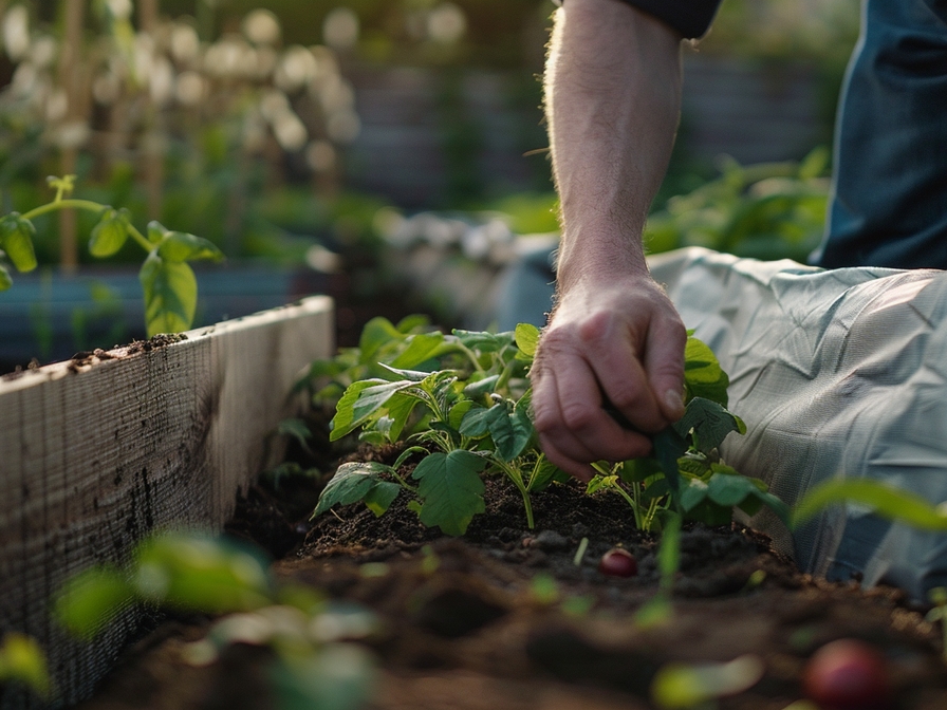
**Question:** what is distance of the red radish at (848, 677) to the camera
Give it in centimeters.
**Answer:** ~52.6 cm

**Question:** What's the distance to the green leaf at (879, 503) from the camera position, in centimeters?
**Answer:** ~56.9 cm

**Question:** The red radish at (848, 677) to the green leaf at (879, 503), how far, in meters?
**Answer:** ~0.079 m

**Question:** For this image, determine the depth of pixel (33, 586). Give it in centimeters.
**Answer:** ~68.6 cm

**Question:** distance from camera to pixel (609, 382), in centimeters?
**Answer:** ~77.1 cm

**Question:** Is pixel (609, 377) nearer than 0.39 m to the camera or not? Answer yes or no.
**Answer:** No

